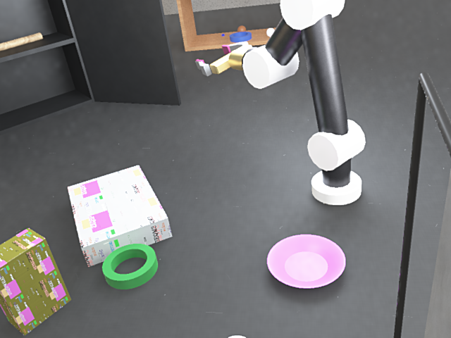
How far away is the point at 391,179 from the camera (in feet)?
3.611

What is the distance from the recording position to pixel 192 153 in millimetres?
1350

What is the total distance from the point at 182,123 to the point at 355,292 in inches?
35.75

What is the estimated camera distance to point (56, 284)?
33.48 inches

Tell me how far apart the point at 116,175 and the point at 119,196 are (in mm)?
107

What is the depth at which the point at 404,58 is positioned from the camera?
182.1 cm

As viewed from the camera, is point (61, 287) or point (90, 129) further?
point (90, 129)

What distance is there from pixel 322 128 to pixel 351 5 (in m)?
2.014

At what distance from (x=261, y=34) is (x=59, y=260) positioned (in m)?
1.720

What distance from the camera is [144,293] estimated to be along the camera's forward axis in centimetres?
87.6

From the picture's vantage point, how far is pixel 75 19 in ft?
5.443

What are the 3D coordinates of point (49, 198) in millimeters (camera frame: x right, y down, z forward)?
(-481, 80, 1231)

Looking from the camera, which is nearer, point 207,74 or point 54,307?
point 54,307

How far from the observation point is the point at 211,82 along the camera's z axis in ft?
6.104

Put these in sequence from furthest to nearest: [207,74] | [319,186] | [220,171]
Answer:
[220,171] → [207,74] → [319,186]

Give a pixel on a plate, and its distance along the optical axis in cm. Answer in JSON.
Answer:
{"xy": [306, 261], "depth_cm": 89.1}

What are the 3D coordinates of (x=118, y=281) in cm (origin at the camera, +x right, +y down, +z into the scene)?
(-21.1, 22.1, 88.4)

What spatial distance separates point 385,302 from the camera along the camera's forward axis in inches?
30.92
